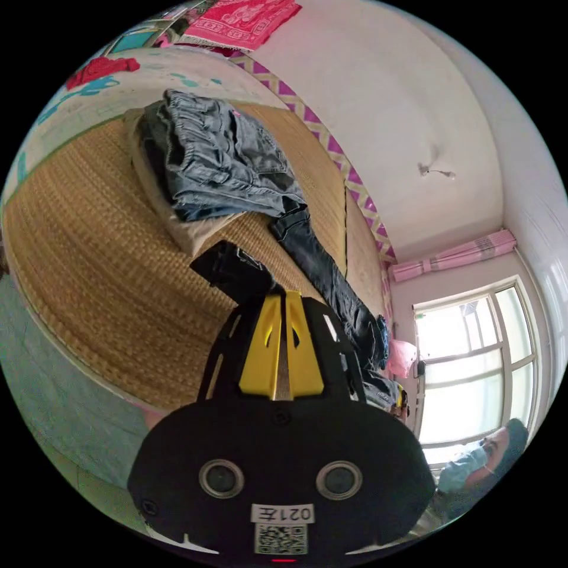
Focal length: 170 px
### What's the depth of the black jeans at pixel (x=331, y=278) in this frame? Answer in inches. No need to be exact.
The black jeans at pixel (x=331, y=278) sits about 24in away.

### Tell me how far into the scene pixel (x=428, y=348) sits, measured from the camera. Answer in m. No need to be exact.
Maybe 1.62m.

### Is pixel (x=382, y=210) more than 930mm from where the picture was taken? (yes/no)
Yes.

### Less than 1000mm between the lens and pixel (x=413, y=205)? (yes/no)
No.

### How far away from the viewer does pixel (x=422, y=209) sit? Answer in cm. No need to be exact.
Depth: 157cm.

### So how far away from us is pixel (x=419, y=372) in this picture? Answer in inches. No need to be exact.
It's 57in away.

